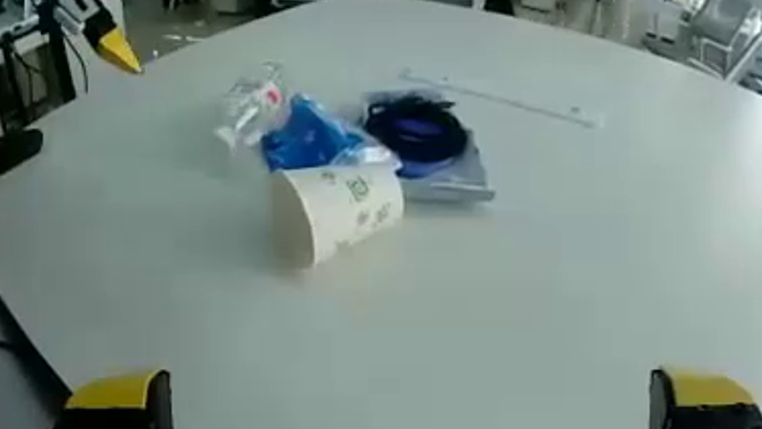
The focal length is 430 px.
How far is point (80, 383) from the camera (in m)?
0.198
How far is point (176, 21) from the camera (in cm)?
384.8
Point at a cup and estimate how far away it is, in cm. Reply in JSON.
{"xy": [329, 209], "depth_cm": 28.8}
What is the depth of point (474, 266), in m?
0.320
